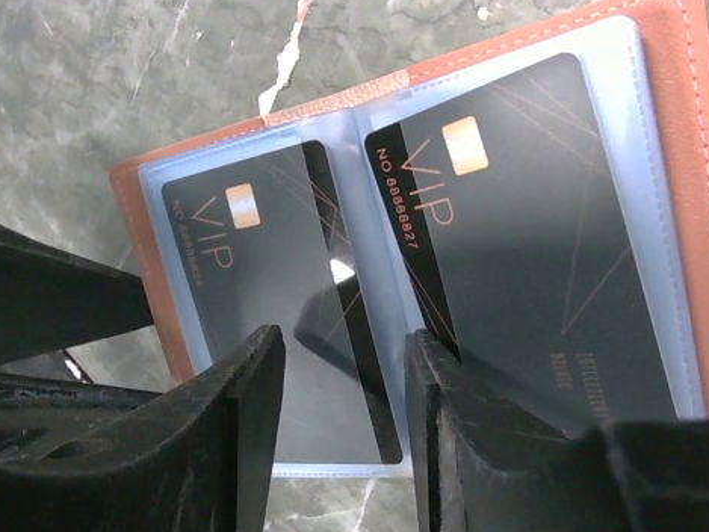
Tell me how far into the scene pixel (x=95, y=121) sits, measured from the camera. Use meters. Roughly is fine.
0.21 meters

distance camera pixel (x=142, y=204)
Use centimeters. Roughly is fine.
18 centimeters

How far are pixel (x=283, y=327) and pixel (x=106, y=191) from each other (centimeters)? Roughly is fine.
10 centimeters

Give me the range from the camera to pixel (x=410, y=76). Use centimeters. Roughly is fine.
13 centimeters

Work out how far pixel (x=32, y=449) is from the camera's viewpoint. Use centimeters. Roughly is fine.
13 centimeters

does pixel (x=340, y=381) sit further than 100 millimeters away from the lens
Yes

